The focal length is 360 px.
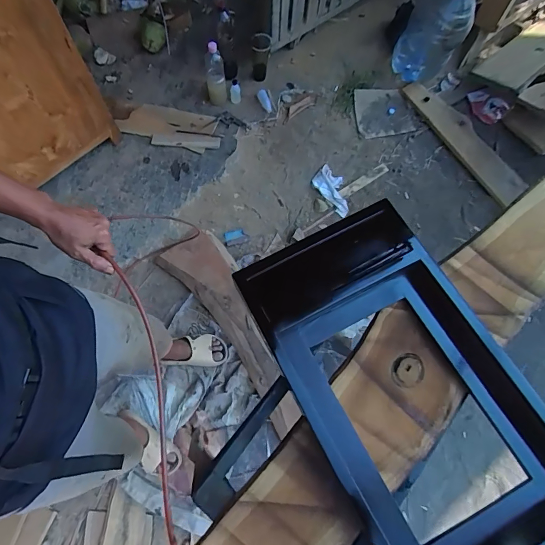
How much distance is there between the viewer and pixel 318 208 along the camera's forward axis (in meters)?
1.504

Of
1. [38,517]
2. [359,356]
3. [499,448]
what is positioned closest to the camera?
[359,356]

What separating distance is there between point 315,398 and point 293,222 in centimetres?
100.7

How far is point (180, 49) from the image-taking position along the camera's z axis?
1519mm

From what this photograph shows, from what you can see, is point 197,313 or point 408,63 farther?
point 408,63

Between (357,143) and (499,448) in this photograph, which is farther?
(357,143)

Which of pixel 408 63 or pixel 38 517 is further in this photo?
pixel 408 63

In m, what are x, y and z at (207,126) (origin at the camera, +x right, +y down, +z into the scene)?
(-0.271, -0.596, 1.431)

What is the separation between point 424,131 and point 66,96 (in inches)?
54.59

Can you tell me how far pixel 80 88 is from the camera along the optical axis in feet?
3.680

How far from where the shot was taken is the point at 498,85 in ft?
4.967

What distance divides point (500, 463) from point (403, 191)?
102.3cm

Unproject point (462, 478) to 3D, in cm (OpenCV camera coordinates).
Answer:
(60.9, 66.6, 124.9)

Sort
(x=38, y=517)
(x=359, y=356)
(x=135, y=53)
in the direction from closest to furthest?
(x=359, y=356), (x=38, y=517), (x=135, y=53)

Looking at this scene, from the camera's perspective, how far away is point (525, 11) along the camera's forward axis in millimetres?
1637

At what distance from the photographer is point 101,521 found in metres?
1.122

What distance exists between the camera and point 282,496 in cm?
53.2

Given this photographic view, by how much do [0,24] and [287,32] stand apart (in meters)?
0.969

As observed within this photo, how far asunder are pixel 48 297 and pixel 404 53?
171.6cm

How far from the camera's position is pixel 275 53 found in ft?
4.702

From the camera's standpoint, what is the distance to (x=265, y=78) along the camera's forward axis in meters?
1.547

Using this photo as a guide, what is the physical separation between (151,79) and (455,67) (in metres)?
1.382

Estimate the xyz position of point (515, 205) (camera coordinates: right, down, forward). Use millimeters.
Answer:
(433, -123, 690)
